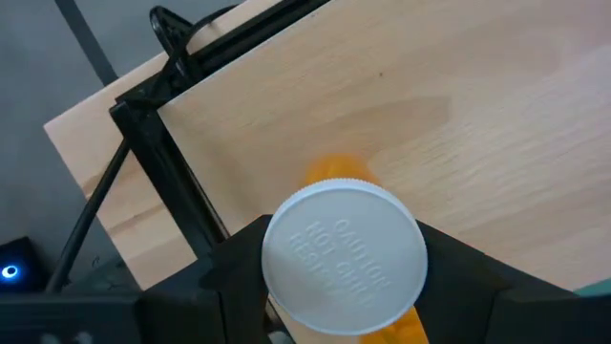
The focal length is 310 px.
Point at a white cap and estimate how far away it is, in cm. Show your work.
Location: (345, 258)
Edges: (287, 200), (401, 315)
Size in the image = √((401 - 287)² + (315 - 200)²) = 162 px
Real size ≈ 4.4 cm
Distance = focal length × real size / size in the image = 310 × 4.4 / 162 = 8.4 cm
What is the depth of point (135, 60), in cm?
104.3
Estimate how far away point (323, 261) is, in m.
0.083
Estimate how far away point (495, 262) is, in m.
0.071
